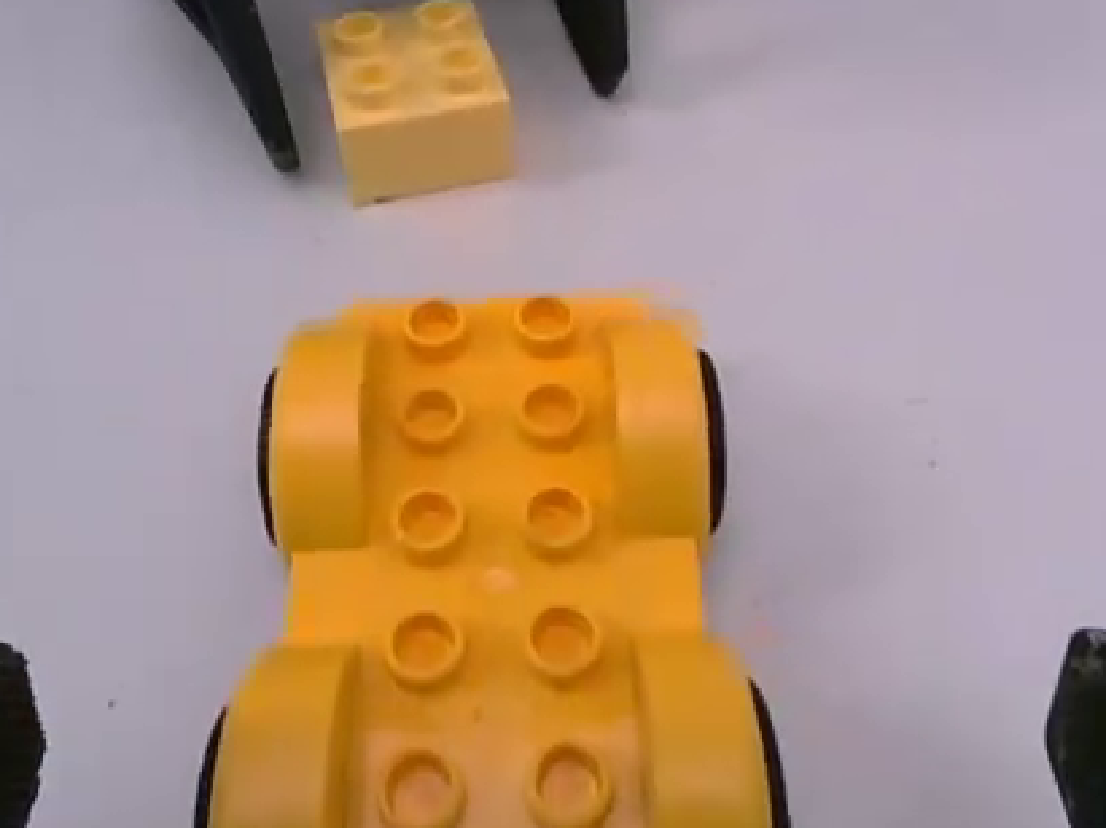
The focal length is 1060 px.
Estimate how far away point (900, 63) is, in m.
0.226
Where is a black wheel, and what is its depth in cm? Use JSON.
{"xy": [765, 727], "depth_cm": 11.4}
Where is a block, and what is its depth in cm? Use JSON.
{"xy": [418, 98], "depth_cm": 19.2}
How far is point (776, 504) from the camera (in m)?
0.158
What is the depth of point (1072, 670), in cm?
9.1
